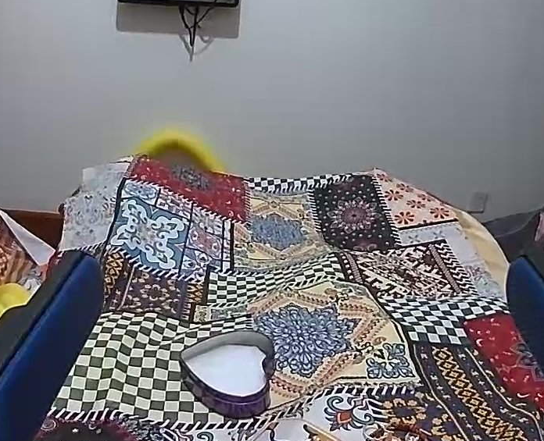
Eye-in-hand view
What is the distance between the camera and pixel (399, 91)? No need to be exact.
5 ft.
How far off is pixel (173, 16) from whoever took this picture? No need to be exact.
5 ft.
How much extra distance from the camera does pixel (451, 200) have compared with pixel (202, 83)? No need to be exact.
1 ft.
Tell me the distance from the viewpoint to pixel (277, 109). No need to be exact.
5 ft.
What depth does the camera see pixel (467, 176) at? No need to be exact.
6 ft.
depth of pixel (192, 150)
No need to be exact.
5 ft.
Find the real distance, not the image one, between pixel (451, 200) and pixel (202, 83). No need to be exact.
4 ft.
